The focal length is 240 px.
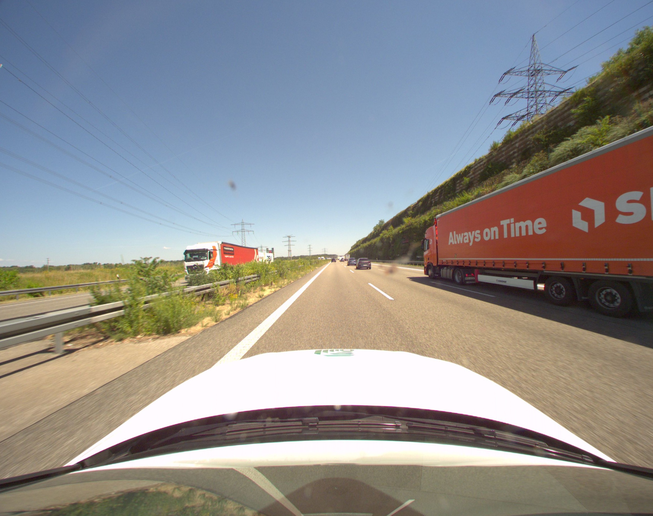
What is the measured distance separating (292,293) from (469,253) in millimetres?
8526

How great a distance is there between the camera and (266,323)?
5.83 m

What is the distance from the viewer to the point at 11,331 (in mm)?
3439

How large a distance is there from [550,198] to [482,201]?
130 inches

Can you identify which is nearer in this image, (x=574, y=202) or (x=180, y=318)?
(x=180, y=318)

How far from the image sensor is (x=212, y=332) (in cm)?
519

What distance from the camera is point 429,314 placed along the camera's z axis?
252 inches

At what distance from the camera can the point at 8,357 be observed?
424cm

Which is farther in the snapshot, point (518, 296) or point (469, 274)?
point (469, 274)

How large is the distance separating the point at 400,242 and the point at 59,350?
6138 centimetres

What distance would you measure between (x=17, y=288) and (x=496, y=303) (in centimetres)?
3294

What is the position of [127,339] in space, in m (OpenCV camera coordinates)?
(-4.15, 1.66, 4.97)

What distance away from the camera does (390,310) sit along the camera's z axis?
7005 millimetres

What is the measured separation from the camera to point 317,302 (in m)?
8.55

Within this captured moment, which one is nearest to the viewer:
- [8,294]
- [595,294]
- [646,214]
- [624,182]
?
[646,214]

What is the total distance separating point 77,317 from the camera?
4326 millimetres

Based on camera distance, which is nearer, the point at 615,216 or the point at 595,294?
the point at 615,216

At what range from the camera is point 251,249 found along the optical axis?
37.0 m

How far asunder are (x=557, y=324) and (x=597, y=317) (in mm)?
1399

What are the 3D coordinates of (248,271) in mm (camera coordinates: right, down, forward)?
(-3886, 693, 11462)

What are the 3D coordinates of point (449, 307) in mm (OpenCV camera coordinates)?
(3474, 1483, 7193)

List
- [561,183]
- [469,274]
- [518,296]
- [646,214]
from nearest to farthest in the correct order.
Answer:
[646,214], [561,183], [518,296], [469,274]

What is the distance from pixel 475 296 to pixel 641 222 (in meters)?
4.55
